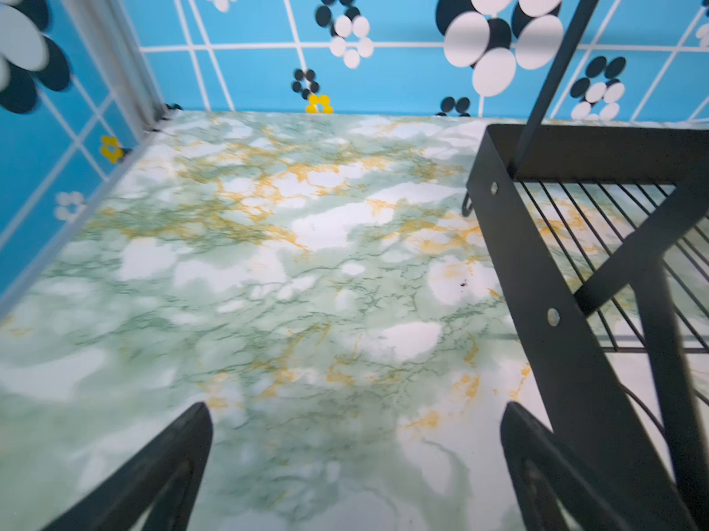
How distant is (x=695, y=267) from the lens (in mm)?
227

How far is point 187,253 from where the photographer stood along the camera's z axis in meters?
0.235

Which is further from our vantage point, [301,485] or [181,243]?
[181,243]

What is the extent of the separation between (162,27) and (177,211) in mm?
257

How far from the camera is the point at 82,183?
303mm

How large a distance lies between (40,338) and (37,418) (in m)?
0.053

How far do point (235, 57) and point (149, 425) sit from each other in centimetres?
39.8

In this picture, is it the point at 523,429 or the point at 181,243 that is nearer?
the point at 523,429

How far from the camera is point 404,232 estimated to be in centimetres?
25.3

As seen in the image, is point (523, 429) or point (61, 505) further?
point (61, 505)

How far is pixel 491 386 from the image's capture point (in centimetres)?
17.9

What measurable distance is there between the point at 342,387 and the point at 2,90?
1.175 feet

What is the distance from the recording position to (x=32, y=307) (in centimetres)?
20.6

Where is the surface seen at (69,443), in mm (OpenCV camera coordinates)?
(-149, 87, 159)

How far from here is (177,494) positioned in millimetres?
79

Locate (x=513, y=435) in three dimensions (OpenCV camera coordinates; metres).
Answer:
(0.044, 0.044, 0.085)

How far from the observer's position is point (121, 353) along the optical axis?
187mm

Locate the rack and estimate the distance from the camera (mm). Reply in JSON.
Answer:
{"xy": [555, 294], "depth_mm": 152}
